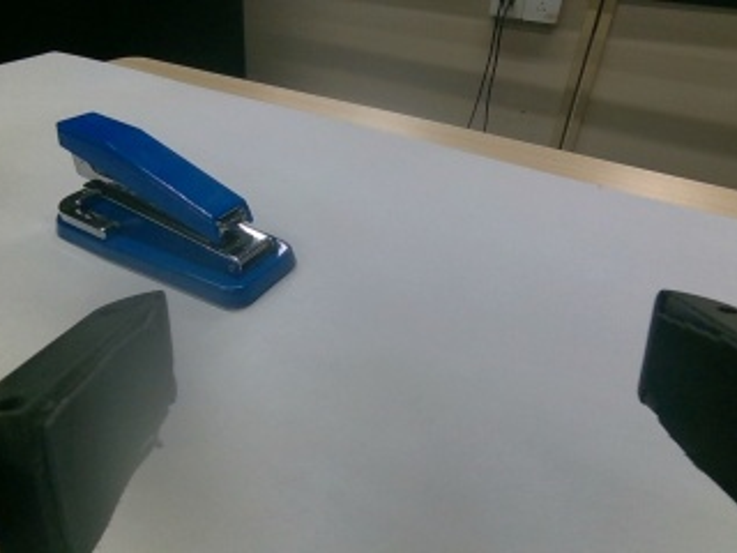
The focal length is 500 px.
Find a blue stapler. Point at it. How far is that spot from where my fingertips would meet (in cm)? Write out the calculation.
Where the fingertips would meet: at (400, 304), depth ≈ 11.2 cm
Blue stapler: at (153, 215), depth ≈ 24.8 cm
Forward = object depth − fingertip depth = 24.8 − 11.2 = 13.6 cm
Right of the fingertips ≈ -11.2 cm
Down from the fingertips ≈ -3.6 cm
Distance = √(forward² + right² + down²) = √(13.6² + (-11.2)² + (-3.6)²) = 18.0 cm
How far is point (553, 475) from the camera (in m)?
0.167
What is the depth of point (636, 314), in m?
0.234
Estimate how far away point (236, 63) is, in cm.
130.6
